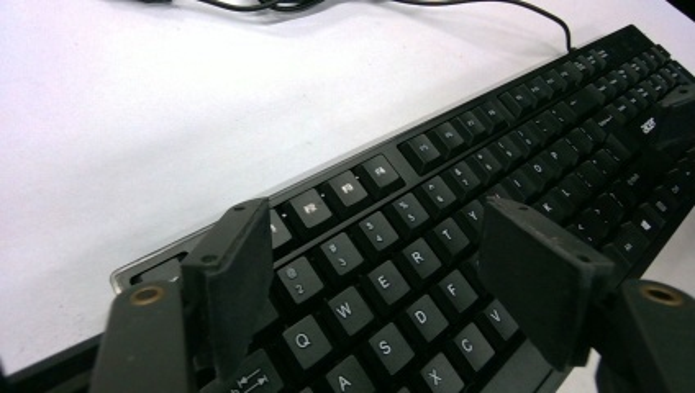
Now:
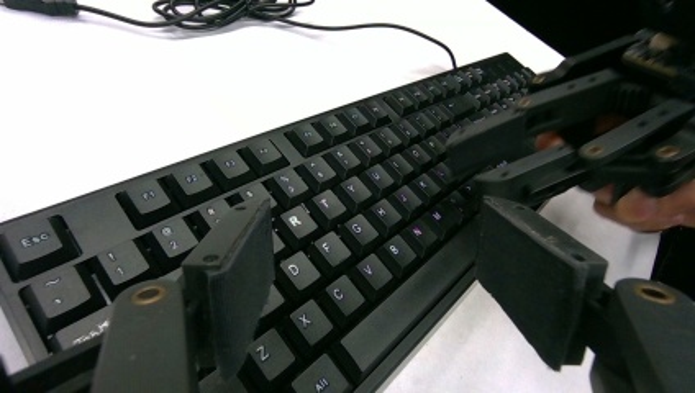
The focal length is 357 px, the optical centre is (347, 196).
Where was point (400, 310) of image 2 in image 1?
[531, 364]
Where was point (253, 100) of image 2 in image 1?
[353, 97]
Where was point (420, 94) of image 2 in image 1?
[538, 89]
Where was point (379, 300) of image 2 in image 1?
[506, 349]
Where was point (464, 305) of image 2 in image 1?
hidden
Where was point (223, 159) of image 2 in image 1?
[340, 183]
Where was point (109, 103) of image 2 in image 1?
[210, 106]
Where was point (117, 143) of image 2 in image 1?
[222, 153]
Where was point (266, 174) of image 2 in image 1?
[381, 198]
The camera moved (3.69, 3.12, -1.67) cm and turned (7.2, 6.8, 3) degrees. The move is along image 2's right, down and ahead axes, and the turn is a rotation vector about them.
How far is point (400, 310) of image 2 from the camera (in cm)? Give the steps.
Match in image 1: (531, 364)
Lens distortion: small
Without the rotation = (531, 364) rotated by (-7.2, -6.8, -3) degrees = (500, 402)
Shift in x = 500 - 400 = 100 px
Pixels from centre = 500 - 347 = 153 px
Depth = (focal length * move right - pixels from centre * move ahead) / shift = (357 * 3.69 - 153 * (-1.67)) / 100 = (1317.33 - (-255.51)) / 100 = 1572.84 / 100 = 15.7 cm
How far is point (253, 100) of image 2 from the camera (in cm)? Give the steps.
Match in image 1: (353, 97)
Lens distortion: small
Without the rotation = (353, 97) rotated by (-7.2, -6.8, -3) degrees = (307, 144)
Shift in x = 307 - 253 = 54 px
Pixels from centre = 307 - 347 = -40 px
Depth = (focal length * move right - pixels from centre * move ahead) / shift = (357 * 3.69 - (-40) * (-1.67)) / 54 = (1317.33 - 66.8) / 54 = 1250.53 / 54 = 23.2 cm
